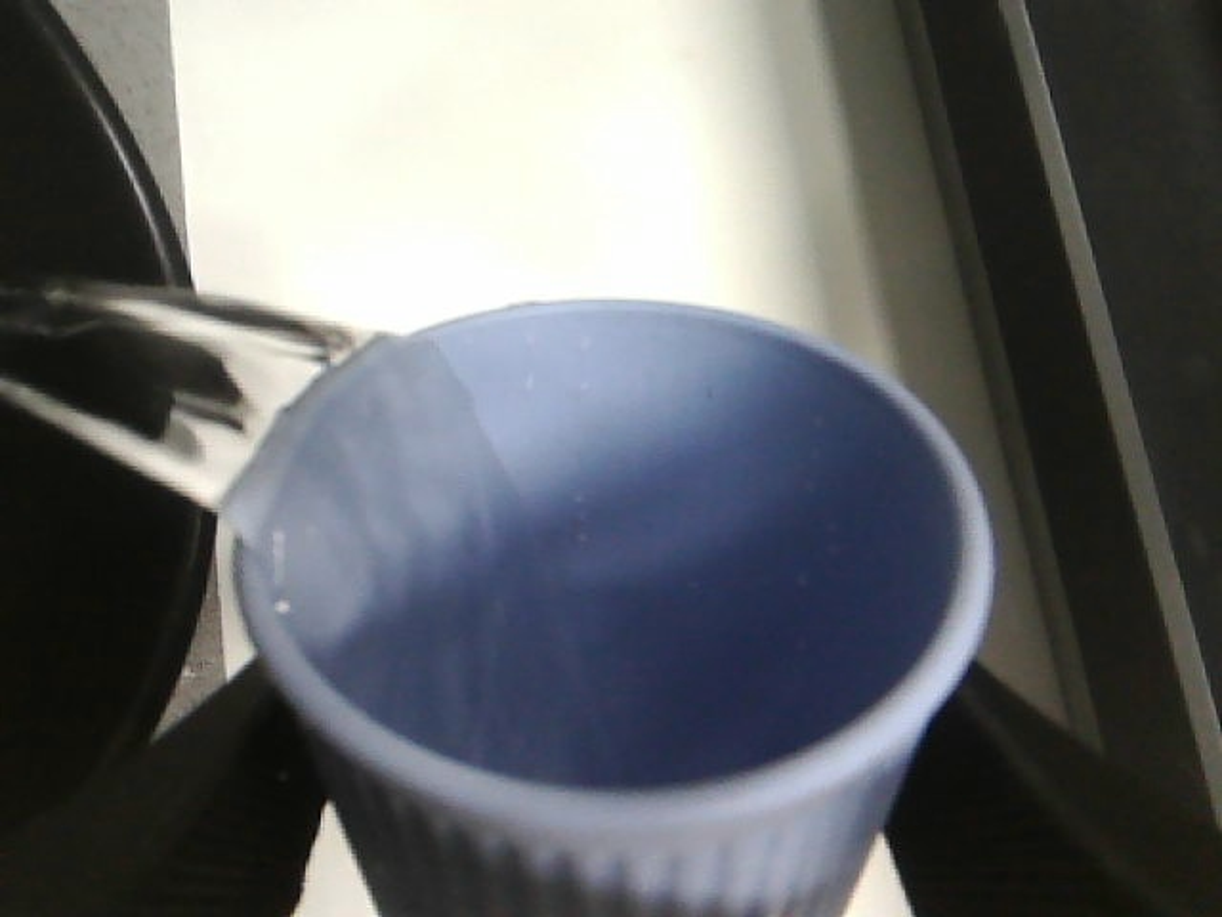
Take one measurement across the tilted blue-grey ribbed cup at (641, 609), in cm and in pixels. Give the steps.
True size ≈ 7.2 cm
Edges: (241, 609), (990, 609)
Size in pixels = 990 − 241 = 749 px
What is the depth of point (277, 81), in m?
0.408
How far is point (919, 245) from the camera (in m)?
0.328
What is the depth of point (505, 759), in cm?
14.6
